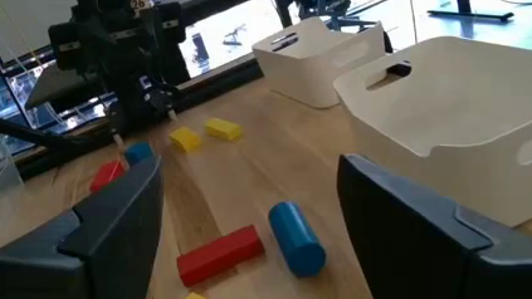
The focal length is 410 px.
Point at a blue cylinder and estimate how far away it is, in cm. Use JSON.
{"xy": [302, 250], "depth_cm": 31.1}
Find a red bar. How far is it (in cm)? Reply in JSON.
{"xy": [210, 259], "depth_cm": 35.1}
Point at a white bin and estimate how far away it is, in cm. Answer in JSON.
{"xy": [487, 126], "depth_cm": 40.1}
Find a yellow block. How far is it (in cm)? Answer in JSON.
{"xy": [221, 127], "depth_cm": 60.6}
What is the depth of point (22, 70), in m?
3.10
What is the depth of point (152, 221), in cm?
9.3
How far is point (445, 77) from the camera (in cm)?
44.3
